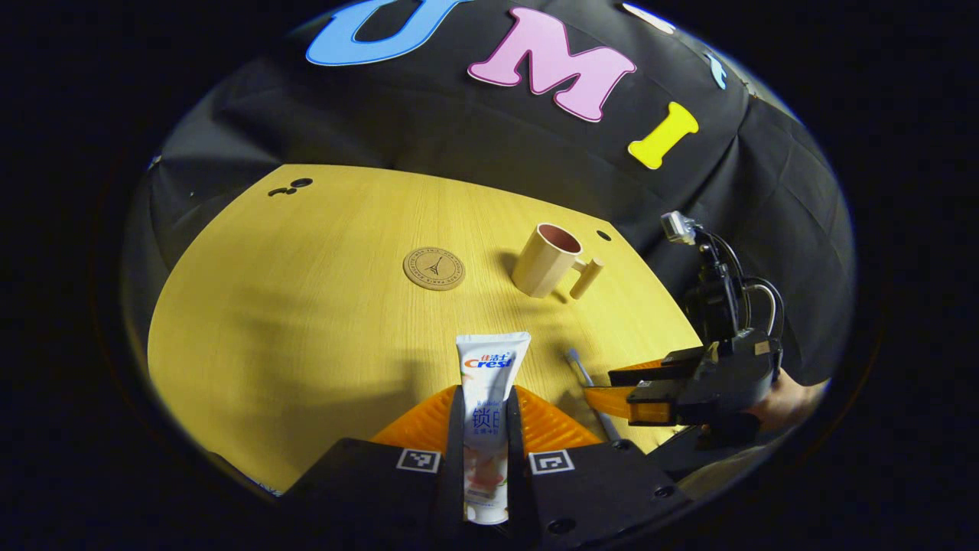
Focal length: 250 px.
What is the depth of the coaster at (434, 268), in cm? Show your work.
True span ≈ 9.3 cm
Edge pixels: (403, 269), (465, 269)
Apparent span = 465 − 403 = 62 px
Distance = focal length × true span / apparent span = 250 × 9.3 / 62 = 37.5 cm
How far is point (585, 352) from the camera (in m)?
0.331
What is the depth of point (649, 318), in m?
0.460
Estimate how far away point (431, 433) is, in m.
0.085
